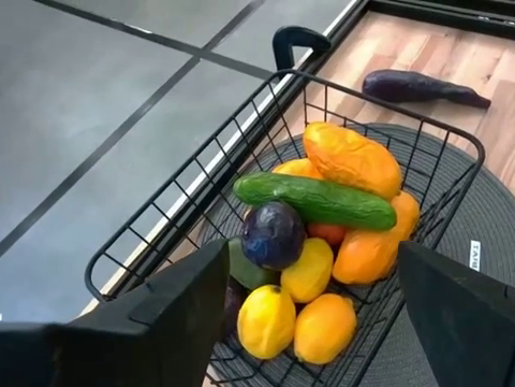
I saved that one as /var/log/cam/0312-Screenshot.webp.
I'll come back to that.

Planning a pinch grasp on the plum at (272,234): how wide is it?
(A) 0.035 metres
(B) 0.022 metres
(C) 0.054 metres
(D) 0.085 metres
(C) 0.054 metres
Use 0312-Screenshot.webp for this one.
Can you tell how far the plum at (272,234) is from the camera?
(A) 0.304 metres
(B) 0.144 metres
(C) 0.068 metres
(A) 0.304 metres
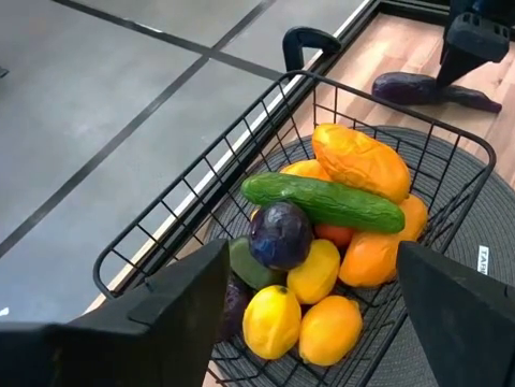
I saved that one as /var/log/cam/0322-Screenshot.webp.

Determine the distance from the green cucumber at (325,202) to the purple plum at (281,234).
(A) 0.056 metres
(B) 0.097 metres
(A) 0.056 metres
